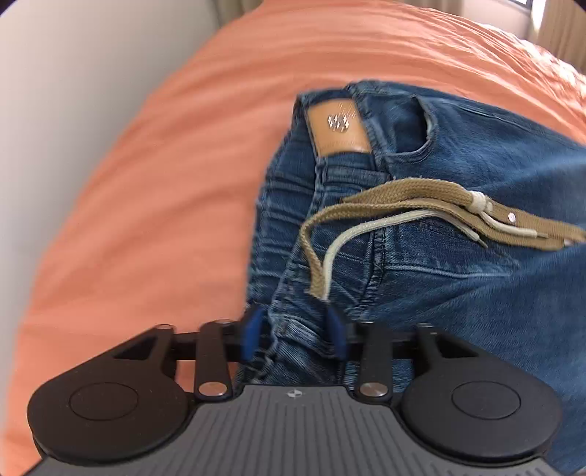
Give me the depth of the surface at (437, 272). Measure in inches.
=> It's roughly 5.6 in from the lens.
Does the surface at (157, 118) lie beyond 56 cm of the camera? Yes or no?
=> no
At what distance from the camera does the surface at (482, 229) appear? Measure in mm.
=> Approximately 152 mm.
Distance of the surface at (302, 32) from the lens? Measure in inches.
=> The surface at (302, 32) sits about 14.3 in away.
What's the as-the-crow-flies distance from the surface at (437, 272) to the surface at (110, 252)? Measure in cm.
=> ~23.2 cm
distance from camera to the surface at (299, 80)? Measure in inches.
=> Depth: 10.7 in.
